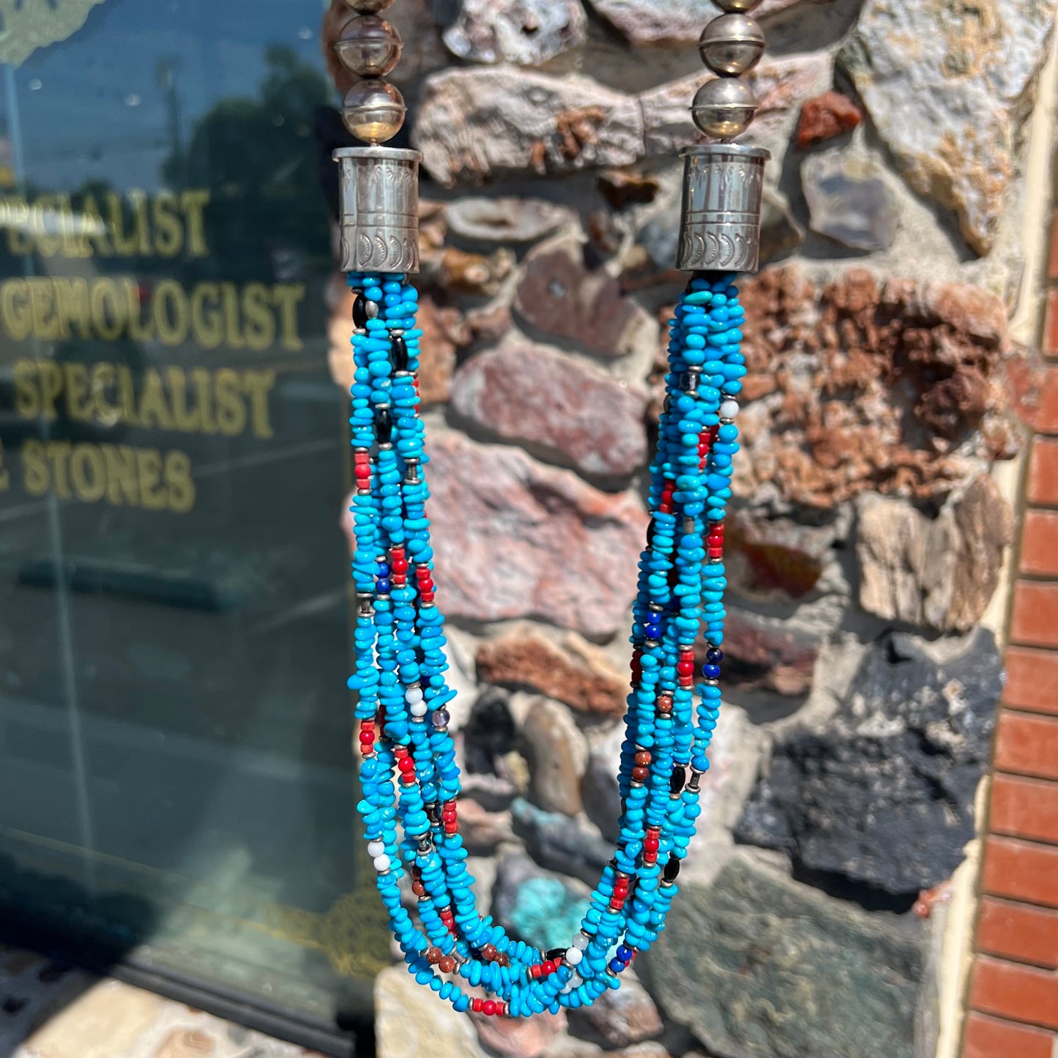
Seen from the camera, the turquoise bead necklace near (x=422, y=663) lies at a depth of 42.0 cm.
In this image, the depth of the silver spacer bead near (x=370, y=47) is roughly 37.2 cm.
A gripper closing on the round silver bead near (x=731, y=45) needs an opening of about 1.6 cm.
